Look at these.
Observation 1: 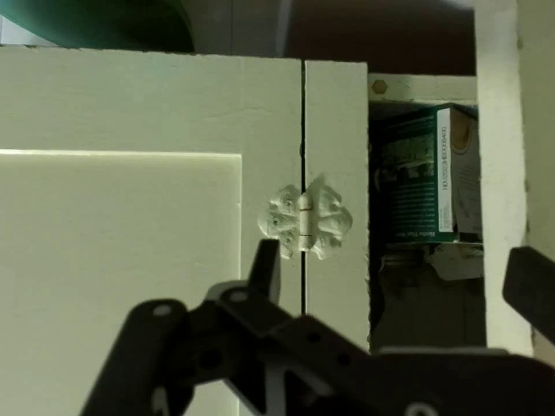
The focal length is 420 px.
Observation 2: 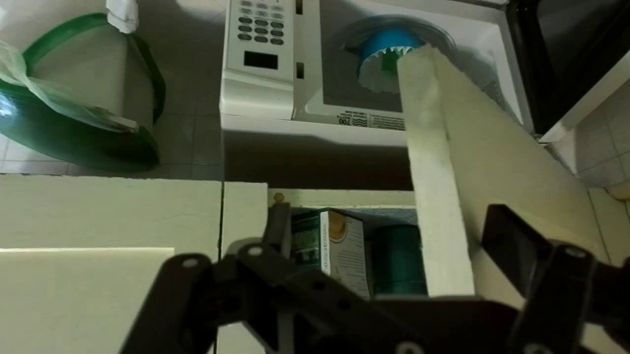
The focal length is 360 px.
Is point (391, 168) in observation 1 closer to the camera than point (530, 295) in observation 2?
No

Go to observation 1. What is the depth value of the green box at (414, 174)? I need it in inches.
13.2

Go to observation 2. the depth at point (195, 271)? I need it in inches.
4.1

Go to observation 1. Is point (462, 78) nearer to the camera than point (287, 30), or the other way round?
point (462, 78)

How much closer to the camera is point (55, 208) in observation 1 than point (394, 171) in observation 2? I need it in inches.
10.6

